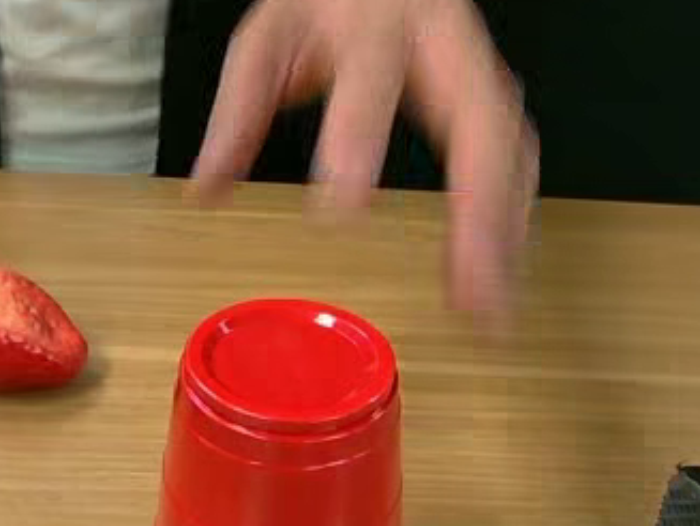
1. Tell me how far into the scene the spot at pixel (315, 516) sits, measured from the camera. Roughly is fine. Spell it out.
twenty-three centimetres
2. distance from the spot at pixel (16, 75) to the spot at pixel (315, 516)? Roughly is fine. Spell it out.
fifty-one centimetres
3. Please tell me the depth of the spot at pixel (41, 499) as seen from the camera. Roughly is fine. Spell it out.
thirty-three centimetres
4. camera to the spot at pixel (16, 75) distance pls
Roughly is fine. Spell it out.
sixty-two centimetres
